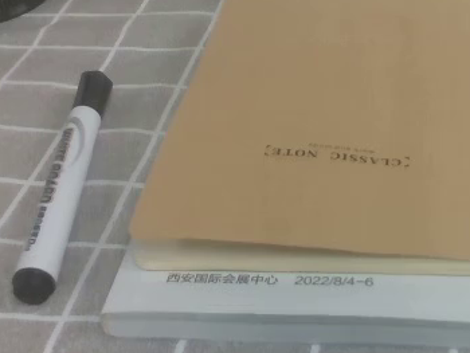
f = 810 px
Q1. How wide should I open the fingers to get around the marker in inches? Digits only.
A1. 0.6

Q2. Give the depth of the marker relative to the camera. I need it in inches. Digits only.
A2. 13.4

